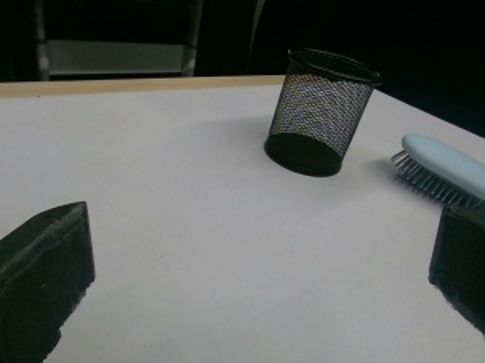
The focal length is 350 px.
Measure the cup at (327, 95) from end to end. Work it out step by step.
Real size ≈ 12.3 cm
Edge pixels: (305, 172), (339, 54)
Apparent size = √((339 − 305)² + (172 − 54)²) = 123 px
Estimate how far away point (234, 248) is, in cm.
23.6
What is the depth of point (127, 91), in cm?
41.8
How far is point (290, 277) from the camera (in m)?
0.23
